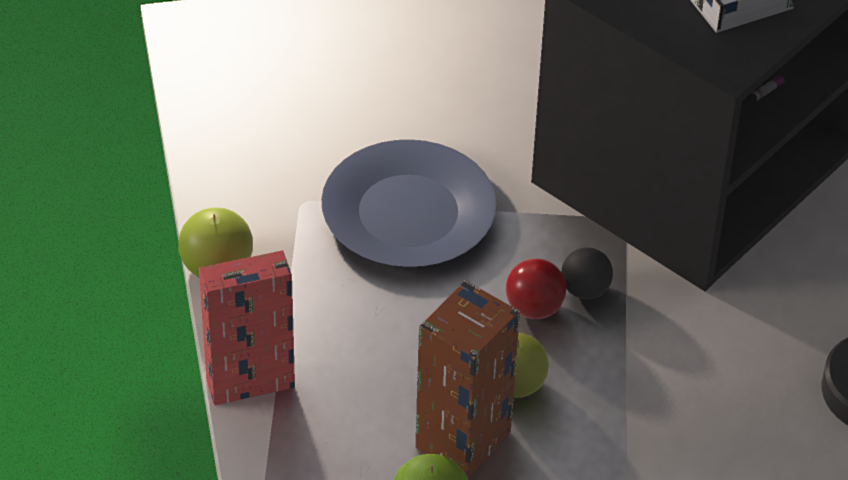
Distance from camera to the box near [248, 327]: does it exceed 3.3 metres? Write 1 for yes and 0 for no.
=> 0
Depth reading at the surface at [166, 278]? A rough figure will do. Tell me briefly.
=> The range from the camera to the surface at [166, 278] is 3.9 metres.
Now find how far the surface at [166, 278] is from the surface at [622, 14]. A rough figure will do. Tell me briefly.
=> The Euclidean distance from the surface at [622, 14] to the surface at [166, 278] measures 1.4 metres.
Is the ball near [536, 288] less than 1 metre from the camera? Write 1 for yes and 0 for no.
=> 0
